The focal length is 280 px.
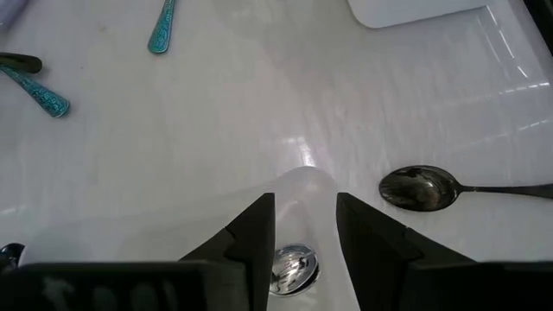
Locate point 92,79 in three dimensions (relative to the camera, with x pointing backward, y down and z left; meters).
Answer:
(-0.280, -0.077, 0.188)

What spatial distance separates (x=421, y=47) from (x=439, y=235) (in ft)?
0.67

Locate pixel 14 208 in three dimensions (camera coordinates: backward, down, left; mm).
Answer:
(-245, 45, 234)

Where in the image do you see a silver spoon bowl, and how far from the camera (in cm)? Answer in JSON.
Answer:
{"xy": [294, 263], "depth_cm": 21.2}

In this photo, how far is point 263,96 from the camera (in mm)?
288

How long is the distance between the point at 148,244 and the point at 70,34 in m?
0.23

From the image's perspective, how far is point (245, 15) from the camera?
12.23 inches

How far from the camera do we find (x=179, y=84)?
0.28 meters

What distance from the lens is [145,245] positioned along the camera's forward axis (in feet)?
0.80

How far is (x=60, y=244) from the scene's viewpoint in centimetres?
24.0

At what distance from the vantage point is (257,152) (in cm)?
27.2

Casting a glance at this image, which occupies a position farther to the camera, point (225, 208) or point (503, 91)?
point (503, 91)

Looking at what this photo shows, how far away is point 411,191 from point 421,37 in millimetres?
182

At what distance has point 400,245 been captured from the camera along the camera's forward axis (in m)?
0.07

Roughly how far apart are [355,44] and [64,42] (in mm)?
307

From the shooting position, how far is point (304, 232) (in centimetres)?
25.7
